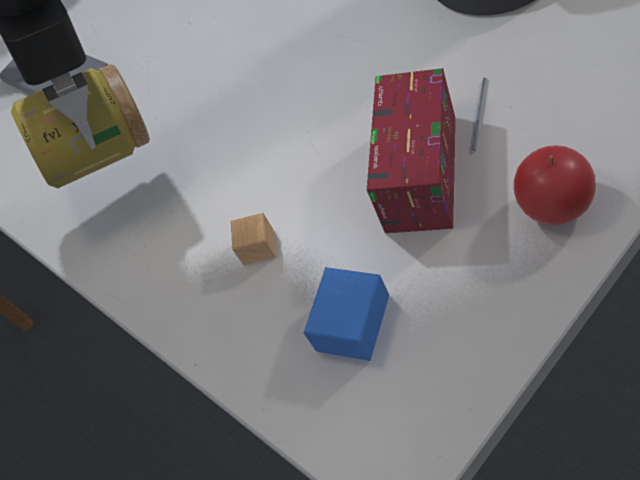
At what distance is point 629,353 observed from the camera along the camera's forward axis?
1521 mm

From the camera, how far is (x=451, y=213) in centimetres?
79.3

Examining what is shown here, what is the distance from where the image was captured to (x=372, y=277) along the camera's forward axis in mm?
750

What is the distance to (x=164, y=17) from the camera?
41.56 inches

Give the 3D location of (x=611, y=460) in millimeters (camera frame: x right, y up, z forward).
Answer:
(463, -350, 1440)

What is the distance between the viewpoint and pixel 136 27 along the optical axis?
106.0 cm

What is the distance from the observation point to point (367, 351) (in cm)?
74.4

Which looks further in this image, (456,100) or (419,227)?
(456,100)

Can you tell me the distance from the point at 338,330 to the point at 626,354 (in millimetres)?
941

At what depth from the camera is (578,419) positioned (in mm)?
1488

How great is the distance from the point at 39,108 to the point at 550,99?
46.0cm

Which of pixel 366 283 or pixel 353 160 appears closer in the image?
pixel 366 283

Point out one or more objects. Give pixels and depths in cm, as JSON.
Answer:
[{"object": "block", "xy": [347, 313], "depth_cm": 73.9}]

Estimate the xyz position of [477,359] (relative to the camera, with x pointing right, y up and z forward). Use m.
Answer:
(0.127, -0.096, 0.729)

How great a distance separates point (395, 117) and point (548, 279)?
0.623 feet

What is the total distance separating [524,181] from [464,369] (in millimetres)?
160

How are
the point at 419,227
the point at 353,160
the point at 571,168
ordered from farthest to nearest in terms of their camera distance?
the point at 353,160 > the point at 419,227 > the point at 571,168

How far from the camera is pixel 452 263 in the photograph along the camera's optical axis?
2.563ft
